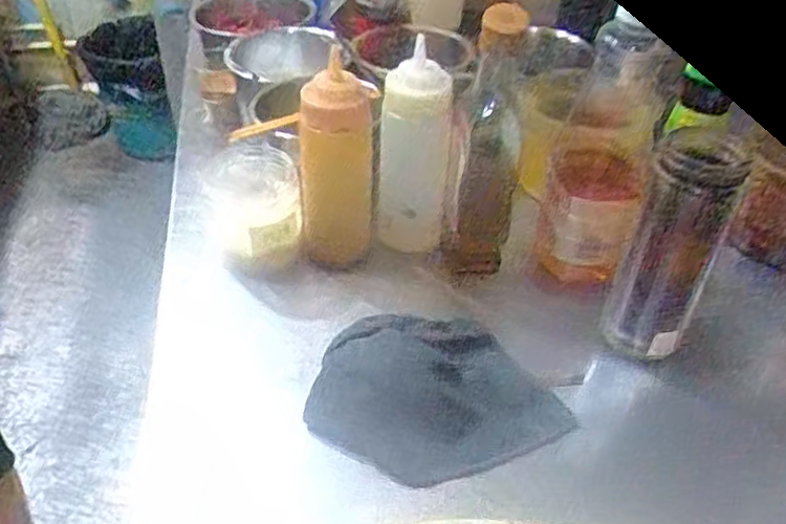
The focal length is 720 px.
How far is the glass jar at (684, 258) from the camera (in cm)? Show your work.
Endpoints: (716, 128), (625, 353)
Physical span ≈ 18.2 cm
Span in pixels = √((716 − 625)² + (353 − 128)²) = 243 px
Distance from the camera = focal length × physical span / span in pixels = 720 × 18.2 / 243 = 53.9 cm
